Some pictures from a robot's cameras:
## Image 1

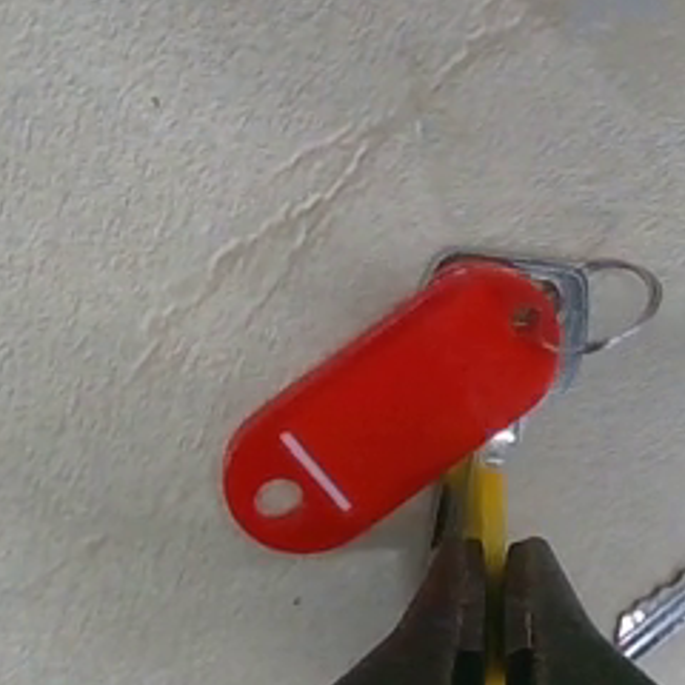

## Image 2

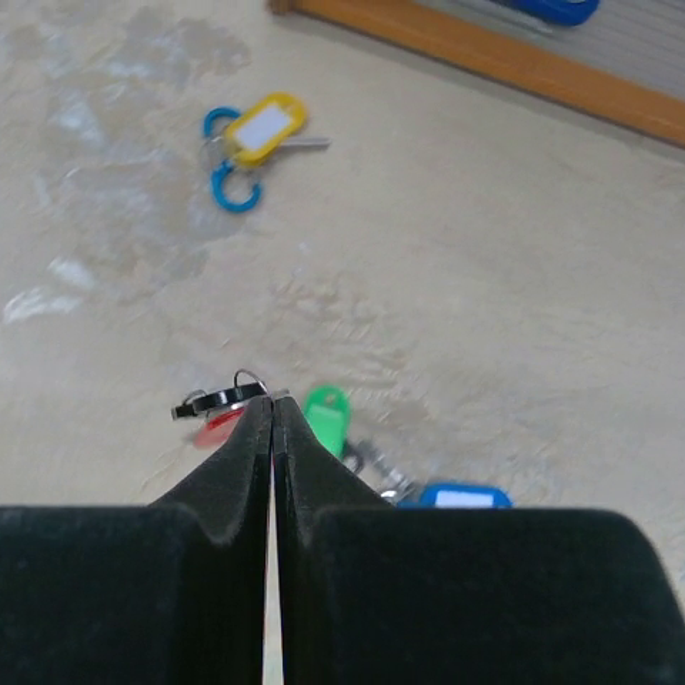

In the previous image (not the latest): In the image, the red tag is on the right.
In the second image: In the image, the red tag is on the left.
